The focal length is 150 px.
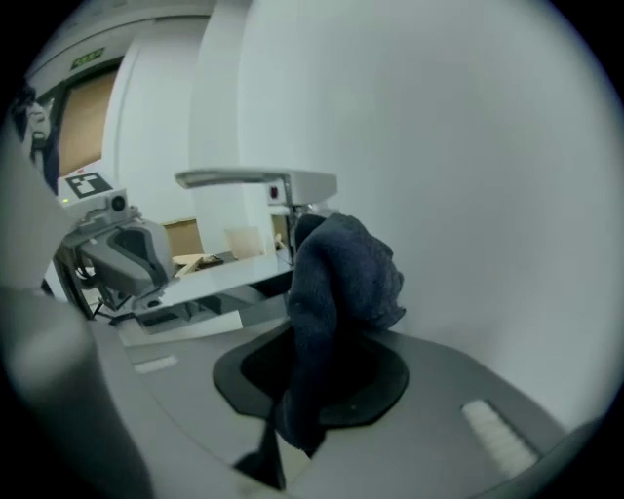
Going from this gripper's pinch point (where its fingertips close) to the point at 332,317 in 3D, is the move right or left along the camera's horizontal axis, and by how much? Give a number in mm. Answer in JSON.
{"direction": "right", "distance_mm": 19}

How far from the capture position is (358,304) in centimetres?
9.1

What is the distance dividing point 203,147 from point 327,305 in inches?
25.87

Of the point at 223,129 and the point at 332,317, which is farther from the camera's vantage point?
the point at 223,129

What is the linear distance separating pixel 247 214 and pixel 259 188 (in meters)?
0.21

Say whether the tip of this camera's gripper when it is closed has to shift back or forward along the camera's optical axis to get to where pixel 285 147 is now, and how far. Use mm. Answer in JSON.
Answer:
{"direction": "forward", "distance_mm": 126}

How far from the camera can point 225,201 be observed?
1.644 ft

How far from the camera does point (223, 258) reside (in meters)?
0.43

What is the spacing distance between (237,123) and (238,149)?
0.12 meters

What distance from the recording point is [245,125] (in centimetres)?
37.2

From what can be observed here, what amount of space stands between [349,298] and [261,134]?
0.39 meters

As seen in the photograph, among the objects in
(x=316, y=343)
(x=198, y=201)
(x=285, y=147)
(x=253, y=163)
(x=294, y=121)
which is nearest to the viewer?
(x=316, y=343)

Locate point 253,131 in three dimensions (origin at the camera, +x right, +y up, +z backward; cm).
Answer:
(-16.2, 31.7, -32.3)

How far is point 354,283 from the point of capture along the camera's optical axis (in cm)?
9.0

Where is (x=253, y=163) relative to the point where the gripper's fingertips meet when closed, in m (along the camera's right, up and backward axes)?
(-0.163, 0.294, -0.265)

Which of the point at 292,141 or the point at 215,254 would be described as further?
the point at 215,254

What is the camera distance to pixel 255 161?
35.7 cm

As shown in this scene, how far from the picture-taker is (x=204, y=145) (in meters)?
0.40

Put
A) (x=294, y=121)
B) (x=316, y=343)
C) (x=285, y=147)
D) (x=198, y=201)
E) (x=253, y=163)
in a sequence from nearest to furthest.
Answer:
(x=316, y=343) < (x=294, y=121) < (x=285, y=147) < (x=253, y=163) < (x=198, y=201)

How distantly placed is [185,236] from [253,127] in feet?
2.12

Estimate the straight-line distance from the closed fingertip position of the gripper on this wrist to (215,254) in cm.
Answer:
54.4

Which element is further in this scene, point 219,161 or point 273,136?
point 219,161

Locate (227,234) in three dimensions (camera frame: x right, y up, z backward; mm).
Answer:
(-239, 36, -375)

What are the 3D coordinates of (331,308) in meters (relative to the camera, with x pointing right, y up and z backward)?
(0.011, -0.039, -0.088)

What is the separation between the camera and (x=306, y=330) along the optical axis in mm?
83

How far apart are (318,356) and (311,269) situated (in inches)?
2.30

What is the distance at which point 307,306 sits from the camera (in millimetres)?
89
